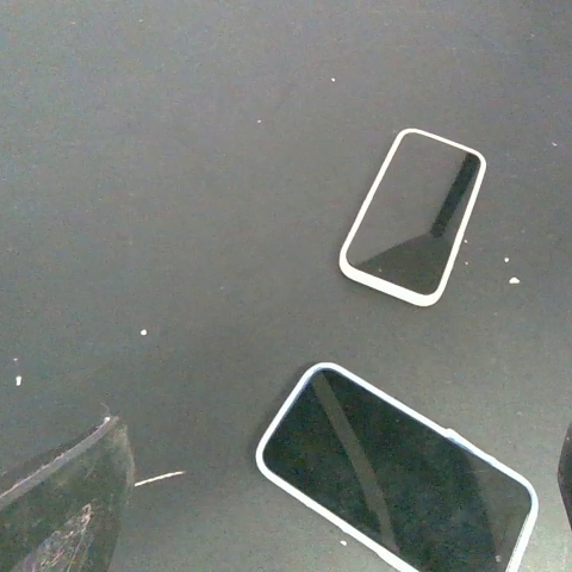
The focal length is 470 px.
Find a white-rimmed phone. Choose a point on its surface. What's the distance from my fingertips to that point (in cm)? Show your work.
Where the fingertips would meet: pixel (346, 451), depth ~ 9.6 cm
White-rimmed phone: pixel (391, 476), depth ~ 26.2 cm
Forward = object depth - fingertip depth = 26.2 - 9.6 = 16.6 cm
Right of the fingertips ~ 2.6 cm
Down from the fingertips ~ 7.2 cm
Distance = sqrt(forward**2 + right**2 + down**2) = sqrt(16.6**2 + 2.6**2 + 7.2**2) = 18.3 cm
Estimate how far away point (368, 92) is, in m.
0.421
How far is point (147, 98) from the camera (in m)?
0.395
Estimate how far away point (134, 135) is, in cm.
37.4
